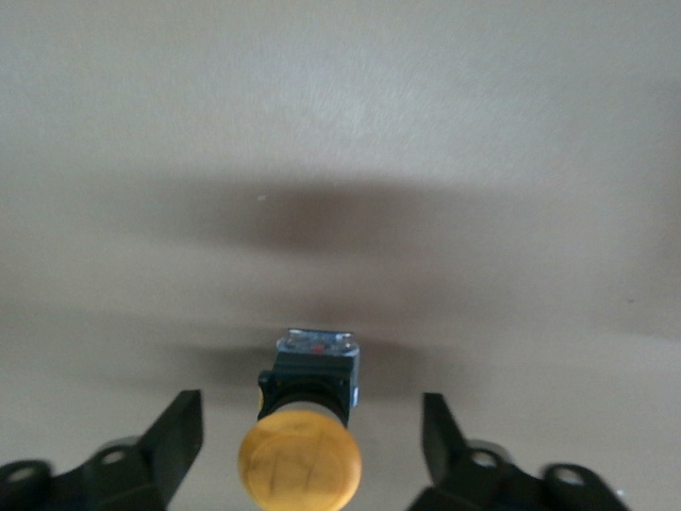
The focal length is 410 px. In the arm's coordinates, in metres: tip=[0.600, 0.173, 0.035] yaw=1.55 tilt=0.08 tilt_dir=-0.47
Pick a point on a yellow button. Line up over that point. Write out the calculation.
Yellow button: pixel (299, 457)
Where the gripper would land: (316, 407)
Error right in the image ≈ -0.001 m
Error up in the image ≈ 0.008 m (as if seen from straight overhead; perspective puts the point's pixel below the landing spot)
Image right, in the arm's axes = (cos(yaw), sin(yaw)) = (cos(1.55), sin(1.55)) = (0.021, 1.000)
Image up, in the arm's axes = (-sin(yaw), cos(yaw)) = (-1.000, 0.021)
Move = error right × image right + error up × image up = -0.001 × (0.021, 1.000) + 0.008 × (-1.000, 0.021) = (-0.008, -0.001) m
Target = tip + move = (0.600, 0.173) + (-0.008, -0.001) = (0.592, 0.172) m
Length of the move = √((-0.008)² + (-0.001)²) = 0.008 m
Lined up before moving (within 0.02 m)? 0.008 < 0.02, so yes
